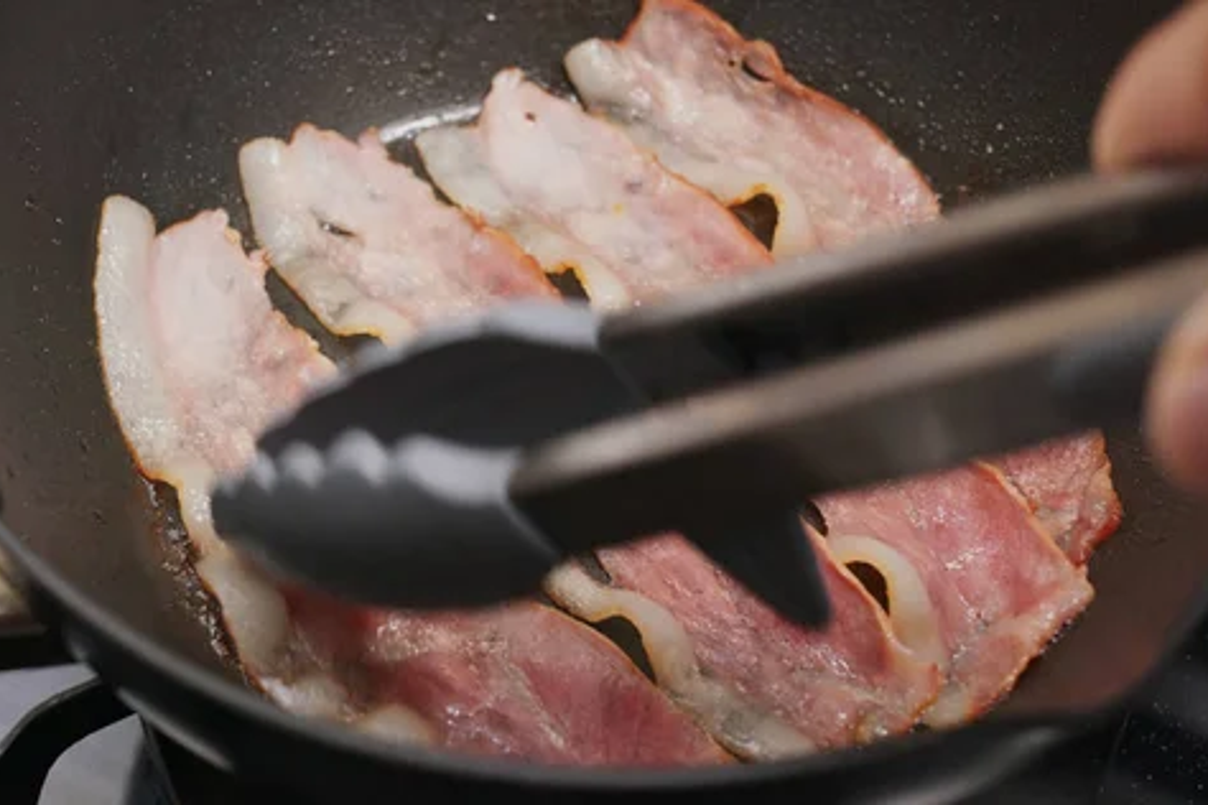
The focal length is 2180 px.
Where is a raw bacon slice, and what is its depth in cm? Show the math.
Position in the image: (294, 635)
Endpoints: (100, 227), (559, 762)
Span in the image = sqrt((559 - 100)^2 + (762 - 227)^2) = 705 px
Physical span ≈ 13.7 cm
Depth = focal length * physical span / span in the image = 2180 * 13.7 / 705 = 42.4 cm
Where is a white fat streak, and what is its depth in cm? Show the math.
Position in the image: (161, 426)
Endpoints: (105, 202), (258, 666)
Span in the image = sqrt((258 - 105)^2 + (666 - 202)^2) = 489 px
Physical span ≈ 10.2 cm
Depth = focal length * physical span / span in the image = 2180 * 10.2 / 489 = 45.5 cm
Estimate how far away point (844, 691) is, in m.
0.42
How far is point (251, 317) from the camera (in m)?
0.47
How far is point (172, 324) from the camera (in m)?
0.47
